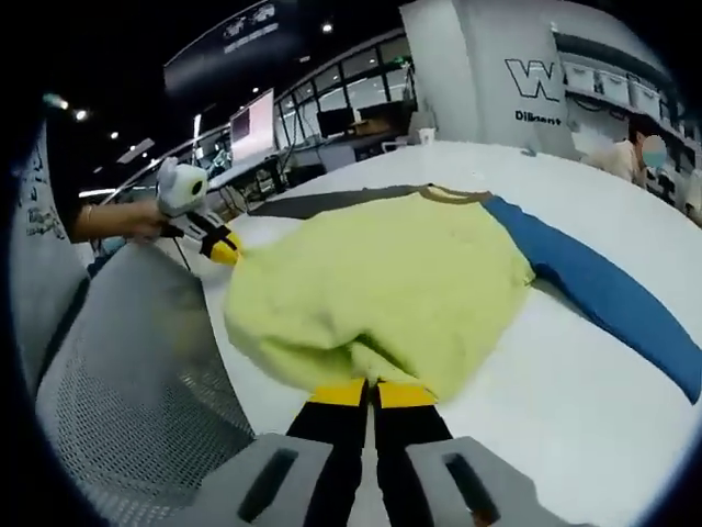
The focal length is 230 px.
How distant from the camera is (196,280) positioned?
0.339 m

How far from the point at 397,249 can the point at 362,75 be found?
14.790 feet

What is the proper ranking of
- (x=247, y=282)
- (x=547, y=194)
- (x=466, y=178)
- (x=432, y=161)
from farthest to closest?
(x=432, y=161), (x=466, y=178), (x=547, y=194), (x=247, y=282)

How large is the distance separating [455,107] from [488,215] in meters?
2.487

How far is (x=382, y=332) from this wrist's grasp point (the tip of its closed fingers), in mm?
43

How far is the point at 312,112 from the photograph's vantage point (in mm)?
4346

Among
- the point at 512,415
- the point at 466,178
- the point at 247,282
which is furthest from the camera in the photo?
the point at 466,178

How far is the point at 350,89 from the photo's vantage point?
3.399 meters

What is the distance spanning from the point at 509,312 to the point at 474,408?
0.089 m

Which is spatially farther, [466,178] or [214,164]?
[214,164]

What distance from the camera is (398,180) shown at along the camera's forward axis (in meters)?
0.515

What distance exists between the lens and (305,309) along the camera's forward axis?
21.5 cm

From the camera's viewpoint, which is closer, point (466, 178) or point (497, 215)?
point (497, 215)

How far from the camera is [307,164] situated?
8.821 ft

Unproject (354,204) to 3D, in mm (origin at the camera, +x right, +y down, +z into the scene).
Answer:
(-16, -133, 431)

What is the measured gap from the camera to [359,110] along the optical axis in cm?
342.4

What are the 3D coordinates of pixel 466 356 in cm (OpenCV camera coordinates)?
(7.4, 5.9, 14.7)

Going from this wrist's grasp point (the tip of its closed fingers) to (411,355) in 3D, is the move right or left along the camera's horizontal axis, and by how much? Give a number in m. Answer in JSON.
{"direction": "right", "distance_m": 0.023}

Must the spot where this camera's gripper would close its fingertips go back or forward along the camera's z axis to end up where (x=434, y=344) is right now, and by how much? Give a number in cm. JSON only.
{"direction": "forward", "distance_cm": 3.2}

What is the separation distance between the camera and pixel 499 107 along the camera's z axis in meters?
1.731

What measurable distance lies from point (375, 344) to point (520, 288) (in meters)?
0.144

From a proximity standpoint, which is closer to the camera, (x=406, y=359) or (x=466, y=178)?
(x=406, y=359)

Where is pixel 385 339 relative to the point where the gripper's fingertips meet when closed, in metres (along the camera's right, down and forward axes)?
(0.005, -0.008, 0.034)

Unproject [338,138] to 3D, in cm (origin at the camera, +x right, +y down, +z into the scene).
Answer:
(-29.5, -162.6, 243.7)

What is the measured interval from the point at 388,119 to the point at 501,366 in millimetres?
2703

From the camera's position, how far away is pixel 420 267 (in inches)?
9.35

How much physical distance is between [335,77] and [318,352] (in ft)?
16.945
